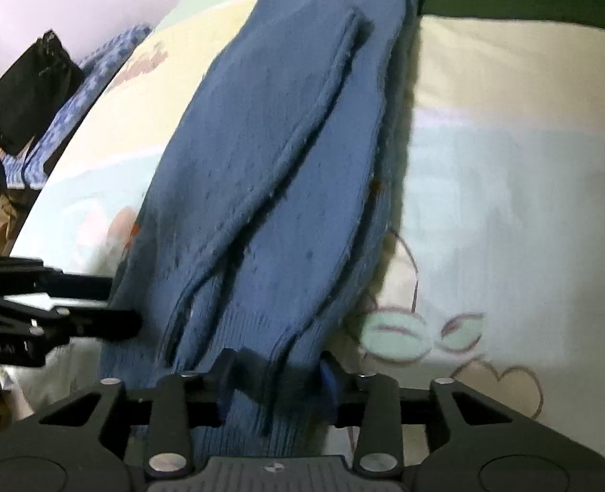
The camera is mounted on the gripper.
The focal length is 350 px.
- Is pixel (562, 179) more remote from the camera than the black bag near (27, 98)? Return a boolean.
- false
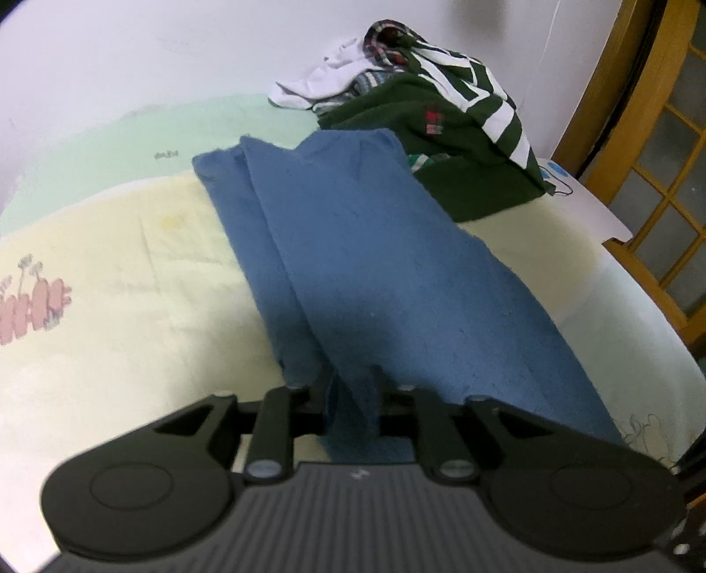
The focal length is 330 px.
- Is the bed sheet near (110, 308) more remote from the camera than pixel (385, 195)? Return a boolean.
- false
